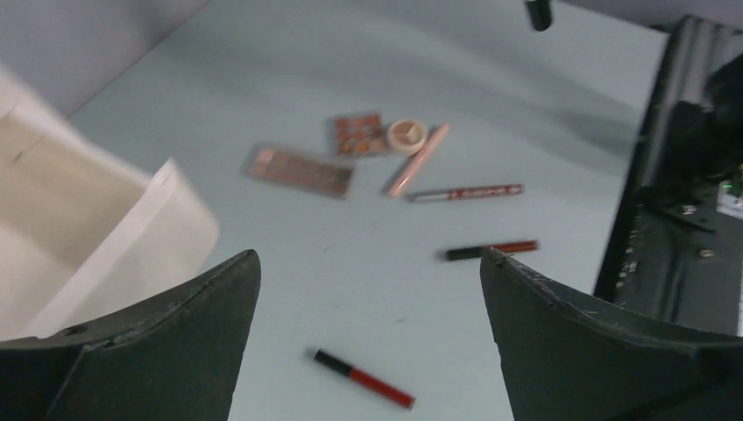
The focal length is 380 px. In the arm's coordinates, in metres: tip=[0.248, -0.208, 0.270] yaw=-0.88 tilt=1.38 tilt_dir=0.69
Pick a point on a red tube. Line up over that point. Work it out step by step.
Red tube: at (364, 379)
Going straight down, the gripper lands at: (375, 354)
Error right in the image ≈ -0.011 m
Error up in the image ≈ -0.024 m
Image right, in the arm's axes = (cos(yaw), sin(yaw)) = (cos(-0.88), sin(-0.88)) = (0.637, -0.771)
Image up, in the arm's axes = (-sin(yaw), cos(yaw)) = (0.771, 0.637)
Move = error right · image right + error up · image up = -0.011 · (0.637, -0.771) + (-0.024) · (0.771, 0.637) = (-0.026, -0.007) m
Goal = tip + move = (0.248, -0.208) + (-0.026, -0.007) = (0.222, -0.215) m
Length of the move = √((-0.026)² + (-0.007)²) = 0.027 m
Lined up to begin with (within 0.02 m)? 0.027 ≥ 0.02, so no
